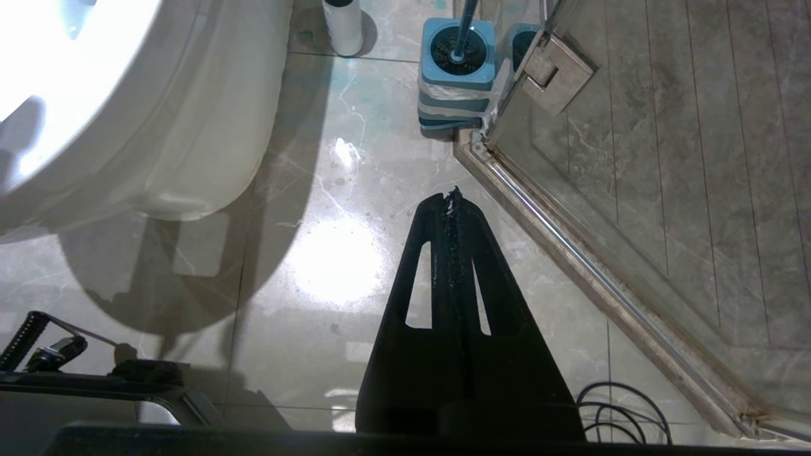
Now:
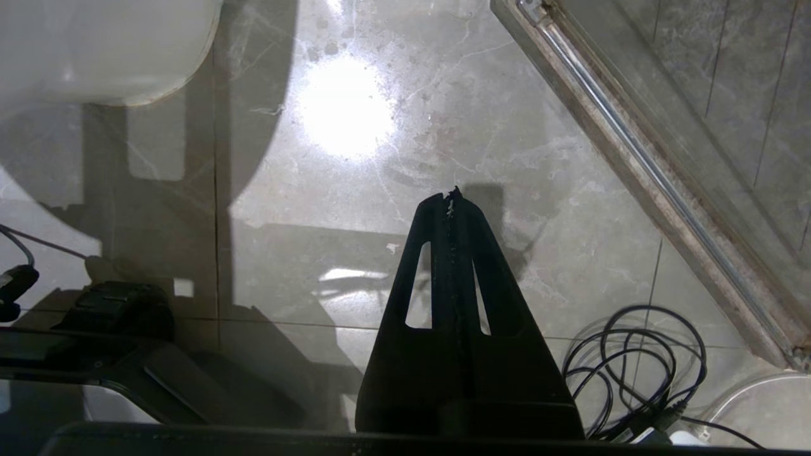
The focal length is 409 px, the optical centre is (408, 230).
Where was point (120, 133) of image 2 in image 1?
[171, 240]
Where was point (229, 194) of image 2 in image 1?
[251, 288]
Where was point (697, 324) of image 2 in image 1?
[656, 400]
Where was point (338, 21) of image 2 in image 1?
[346, 163]
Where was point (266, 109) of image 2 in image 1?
[288, 223]
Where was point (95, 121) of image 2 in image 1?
[154, 232]
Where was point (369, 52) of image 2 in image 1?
[367, 183]
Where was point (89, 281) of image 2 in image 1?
[114, 366]
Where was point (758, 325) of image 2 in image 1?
[703, 393]
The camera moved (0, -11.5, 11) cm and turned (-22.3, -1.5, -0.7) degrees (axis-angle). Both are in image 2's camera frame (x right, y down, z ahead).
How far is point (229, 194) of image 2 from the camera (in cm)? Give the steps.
Same point in image 1: (251, 288)
Lens distortion: small
With the camera's turn undone = (251, 288) rotated by (22.3, 1.5, 0.7) degrees = (260, 125)
Disparity in y = 125 - 194 = -69 px
Pixels from centre = 125 - 230 = -105 px
Depth = (focal length · move down - pixels from centre · move ahead) / disparity = (409 · (-11.5) - (-105) · 11) / (-69) = (-4703.5 - (-1155)) / (-69) = -3548.5 / (-69) = 51.4 cm
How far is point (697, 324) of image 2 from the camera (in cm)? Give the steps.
Same point in image 1: (656, 400)
Lens distortion: small
With the camera's turn undone = (656, 400) rotated by (22.3, 1.5, 0.7) degrees = (650, 236)
Disparity in y = 236 - 324 = -88 px
Pixels from centre = 236 - 230 = 6 px
Depth = (focal length · move down - pixels from centre · move ahead) / disparity = (409 · (-11.5) - 6 · 11) / (-88) = (-4703.5 - 66) / (-88) = -4769.5 / (-88) = 54.2 cm
